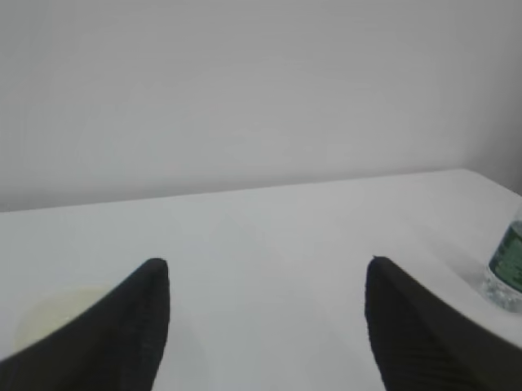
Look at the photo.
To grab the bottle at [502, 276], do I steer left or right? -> Right
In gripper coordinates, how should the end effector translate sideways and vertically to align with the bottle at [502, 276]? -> Right: 25.5 cm / down: 17.8 cm
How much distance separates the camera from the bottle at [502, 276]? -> 43.5 cm
